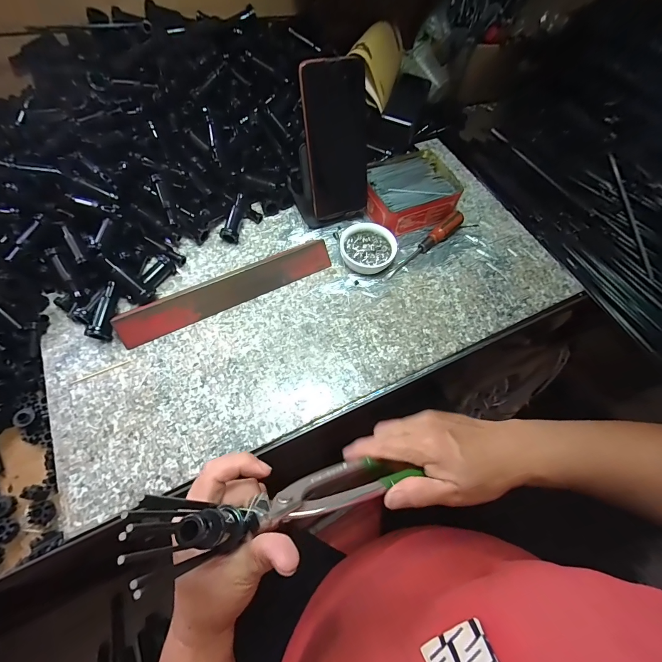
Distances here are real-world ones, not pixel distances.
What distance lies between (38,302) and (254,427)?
295mm

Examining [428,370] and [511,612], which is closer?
[511,612]

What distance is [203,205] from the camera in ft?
1.486

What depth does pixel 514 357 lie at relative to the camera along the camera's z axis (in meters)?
0.838

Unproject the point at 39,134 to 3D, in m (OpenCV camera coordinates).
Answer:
(-0.366, -0.246, 0.414)

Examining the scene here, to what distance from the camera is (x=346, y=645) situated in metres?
0.249

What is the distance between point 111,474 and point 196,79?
1.634ft

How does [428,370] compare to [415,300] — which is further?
[415,300]

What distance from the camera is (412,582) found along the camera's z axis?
0.282 metres

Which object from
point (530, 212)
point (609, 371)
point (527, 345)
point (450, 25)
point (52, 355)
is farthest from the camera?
point (609, 371)

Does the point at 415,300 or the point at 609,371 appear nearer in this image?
the point at 415,300

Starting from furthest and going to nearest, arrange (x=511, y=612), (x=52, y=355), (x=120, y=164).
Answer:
1. (x=120, y=164)
2. (x=52, y=355)
3. (x=511, y=612)

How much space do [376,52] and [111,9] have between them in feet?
1.235

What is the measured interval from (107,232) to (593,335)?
3.837ft

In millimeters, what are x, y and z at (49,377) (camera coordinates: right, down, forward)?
(-301, 50, 352)

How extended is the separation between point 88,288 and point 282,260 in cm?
22.7

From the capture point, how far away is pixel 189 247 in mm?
444

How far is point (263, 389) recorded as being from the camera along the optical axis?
14.04 inches

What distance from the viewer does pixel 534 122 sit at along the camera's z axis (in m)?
0.561

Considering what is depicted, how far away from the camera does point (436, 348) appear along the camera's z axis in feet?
1.285

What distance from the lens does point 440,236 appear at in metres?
0.455

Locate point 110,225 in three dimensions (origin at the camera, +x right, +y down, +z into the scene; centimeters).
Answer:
(-25.6, -12.3, 38.3)

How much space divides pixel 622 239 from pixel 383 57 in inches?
18.10
